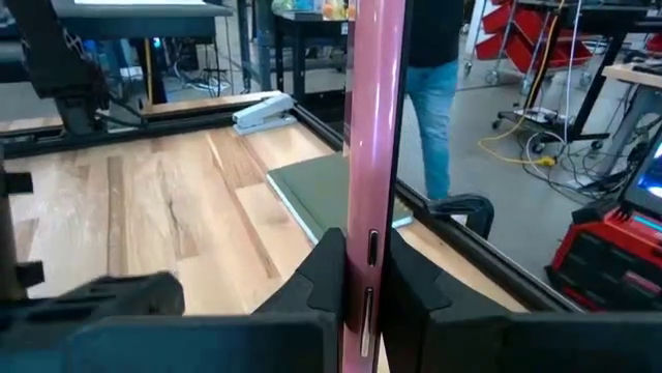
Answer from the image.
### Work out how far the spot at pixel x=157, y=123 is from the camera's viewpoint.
0.596 meters.

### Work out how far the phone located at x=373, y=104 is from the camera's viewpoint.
0.071 meters.

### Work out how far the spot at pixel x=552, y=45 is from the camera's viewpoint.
2.338 meters.

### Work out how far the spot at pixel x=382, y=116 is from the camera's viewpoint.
0.072 meters.

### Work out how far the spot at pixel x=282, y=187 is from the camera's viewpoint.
0.450 meters.

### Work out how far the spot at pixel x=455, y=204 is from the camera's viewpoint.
0.390 meters.

